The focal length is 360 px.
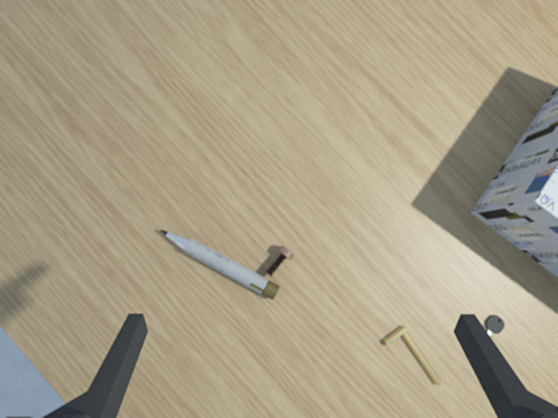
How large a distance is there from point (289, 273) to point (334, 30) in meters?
0.298

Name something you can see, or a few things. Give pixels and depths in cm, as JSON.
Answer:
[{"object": "hex key", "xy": [415, 350], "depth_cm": 39.3}, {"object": "bolt", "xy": [280, 259], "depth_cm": 39.0}, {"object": "marker", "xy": [225, 265], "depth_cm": 38.2}]

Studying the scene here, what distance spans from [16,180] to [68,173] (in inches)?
2.22

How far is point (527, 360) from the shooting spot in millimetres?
405

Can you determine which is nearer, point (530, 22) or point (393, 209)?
point (393, 209)

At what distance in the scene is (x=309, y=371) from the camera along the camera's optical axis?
39.1cm

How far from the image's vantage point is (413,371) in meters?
0.397

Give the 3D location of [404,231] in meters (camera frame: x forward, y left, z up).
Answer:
(0.414, -0.146, -0.026)

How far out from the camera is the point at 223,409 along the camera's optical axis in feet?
1.253

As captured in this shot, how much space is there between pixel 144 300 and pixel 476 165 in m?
0.414

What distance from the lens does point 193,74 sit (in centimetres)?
42.2

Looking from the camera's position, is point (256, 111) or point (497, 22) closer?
point (256, 111)

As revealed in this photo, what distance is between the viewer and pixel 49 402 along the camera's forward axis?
0.979 m

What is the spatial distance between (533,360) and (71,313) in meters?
0.515

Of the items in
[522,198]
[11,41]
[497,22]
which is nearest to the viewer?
[522,198]

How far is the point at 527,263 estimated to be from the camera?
418mm

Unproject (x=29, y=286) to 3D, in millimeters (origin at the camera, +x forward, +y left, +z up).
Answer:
(386, 269, -84)

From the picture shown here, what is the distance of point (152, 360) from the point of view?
384mm
